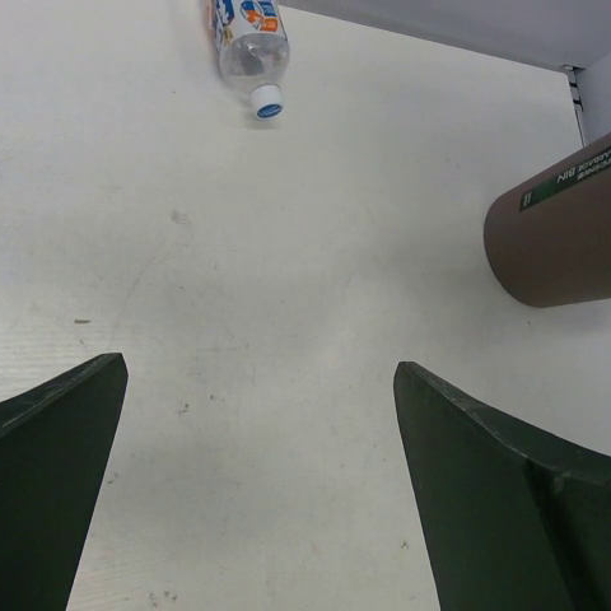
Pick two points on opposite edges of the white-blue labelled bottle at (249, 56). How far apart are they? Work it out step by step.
Physical span ≈ 7.3 cm
Edge pixels: (216, 64), (289, 47)
Span in the image = sqrt((289 - 216)^2 + (64 - 47)^2) = 75 px
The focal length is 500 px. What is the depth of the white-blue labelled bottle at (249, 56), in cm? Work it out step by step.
Distance from the camera = focal length * physical span / span in the image = 500 * 7.3 / 75 = 48.7 cm
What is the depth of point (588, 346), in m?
0.659
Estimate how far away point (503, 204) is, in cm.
60.1
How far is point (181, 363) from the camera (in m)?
0.441
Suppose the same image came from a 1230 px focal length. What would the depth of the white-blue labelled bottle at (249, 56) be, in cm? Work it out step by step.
Distance from the camera = focal length * physical span / span in the image = 1230 * 7.3 / 75 = 119.7 cm
